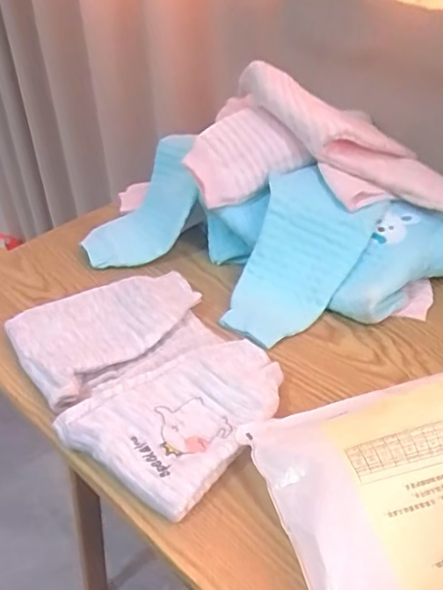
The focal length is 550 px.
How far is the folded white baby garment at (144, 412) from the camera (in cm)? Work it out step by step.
Edges: (14, 315), (208, 491)
Real size ≈ 24.1 cm
Size in the image = √((208 - 14)² + (491 - 315)²) = 262 px
Depth = focal length × real size / size in the image = 550 × 24.1 / 262 = 50.6 cm
